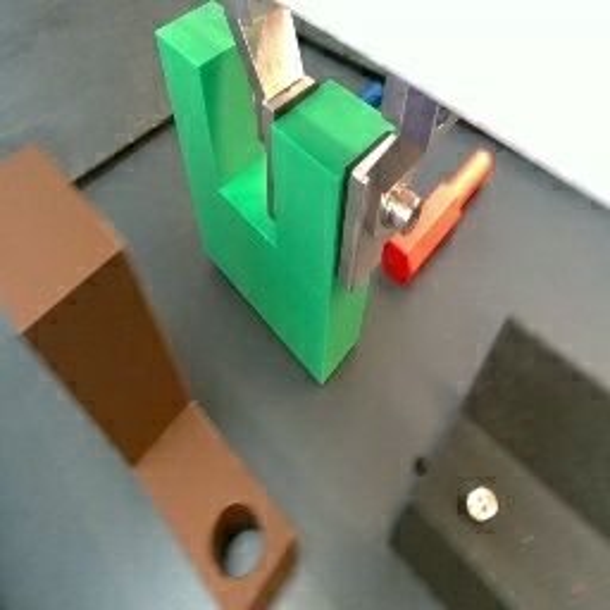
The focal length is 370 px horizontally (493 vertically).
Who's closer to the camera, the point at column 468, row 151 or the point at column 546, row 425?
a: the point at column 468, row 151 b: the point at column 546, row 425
b
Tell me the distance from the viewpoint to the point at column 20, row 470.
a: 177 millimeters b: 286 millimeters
a
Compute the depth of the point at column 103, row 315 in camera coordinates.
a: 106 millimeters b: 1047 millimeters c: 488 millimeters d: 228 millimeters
a
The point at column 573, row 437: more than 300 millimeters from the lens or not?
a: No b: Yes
a
